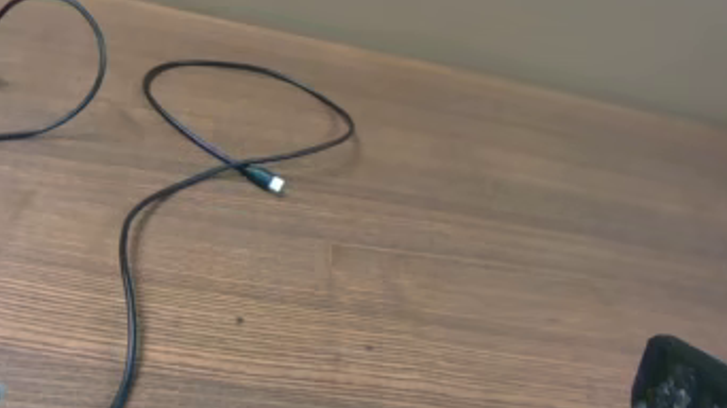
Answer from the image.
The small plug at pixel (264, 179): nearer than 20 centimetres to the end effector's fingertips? No.
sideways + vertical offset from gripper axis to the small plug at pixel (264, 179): Left: 3.1 centimetres, then down: 14.7 centimetres.
